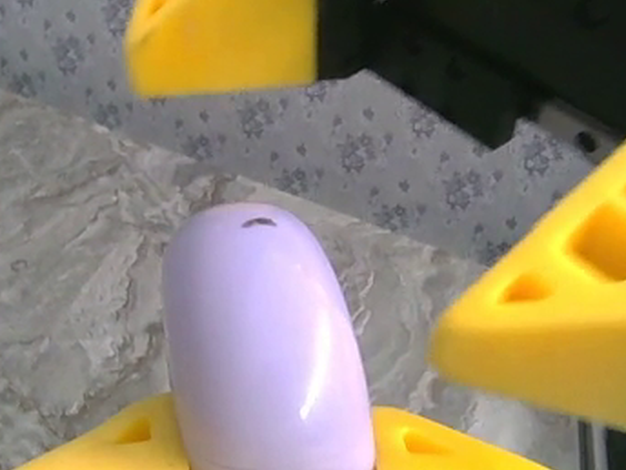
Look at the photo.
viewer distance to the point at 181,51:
0.166 m
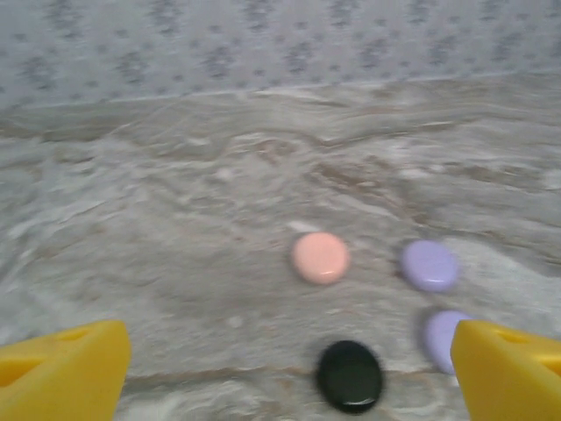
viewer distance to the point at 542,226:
0.356 m
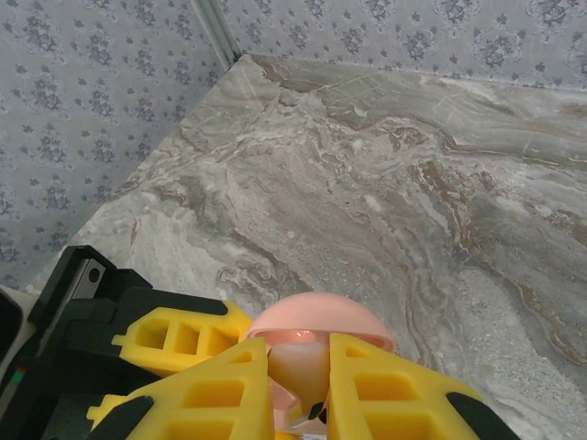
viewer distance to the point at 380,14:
0.554 m
